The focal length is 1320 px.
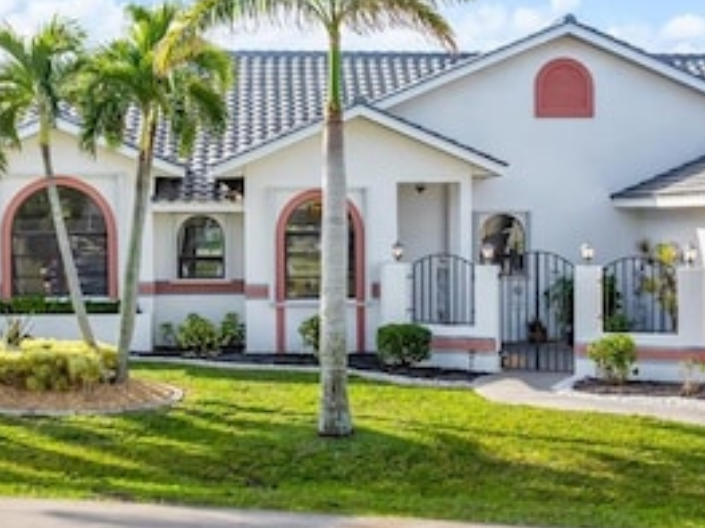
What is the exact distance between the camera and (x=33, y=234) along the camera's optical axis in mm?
24760

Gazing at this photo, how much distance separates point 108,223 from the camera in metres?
24.6

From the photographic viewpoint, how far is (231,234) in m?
25.2

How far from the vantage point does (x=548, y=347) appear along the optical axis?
935 inches

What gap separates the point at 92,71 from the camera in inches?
729

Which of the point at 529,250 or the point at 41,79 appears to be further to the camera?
the point at 529,250

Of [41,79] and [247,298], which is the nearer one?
[41,79]

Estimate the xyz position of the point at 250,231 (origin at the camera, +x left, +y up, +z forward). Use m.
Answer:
(1.83, 0.59, 23.77)

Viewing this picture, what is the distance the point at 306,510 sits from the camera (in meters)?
13.4

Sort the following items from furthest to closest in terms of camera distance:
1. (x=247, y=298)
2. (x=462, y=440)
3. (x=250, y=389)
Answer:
1. (x=247, y=298)
2. (x=250, y=389)
3. (x=462, y=440)

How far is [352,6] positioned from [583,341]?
732 cm

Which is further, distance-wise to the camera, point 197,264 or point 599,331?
point 197,264

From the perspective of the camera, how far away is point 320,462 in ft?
51.2

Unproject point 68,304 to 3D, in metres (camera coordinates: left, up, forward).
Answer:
(5.15, -0.72, 24.15)

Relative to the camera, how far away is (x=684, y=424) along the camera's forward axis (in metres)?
16.9

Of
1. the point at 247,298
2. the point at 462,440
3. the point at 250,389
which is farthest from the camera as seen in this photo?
the point at 247,298

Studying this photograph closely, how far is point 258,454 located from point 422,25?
555 cm

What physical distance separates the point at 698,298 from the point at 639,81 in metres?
6.89

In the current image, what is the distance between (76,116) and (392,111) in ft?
19.4

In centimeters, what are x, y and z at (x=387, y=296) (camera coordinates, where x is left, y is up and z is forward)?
(-61, -55, 2270)

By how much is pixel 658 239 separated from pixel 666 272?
337 cm

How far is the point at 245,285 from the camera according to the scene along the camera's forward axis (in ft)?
80.3

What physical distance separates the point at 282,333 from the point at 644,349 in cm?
686
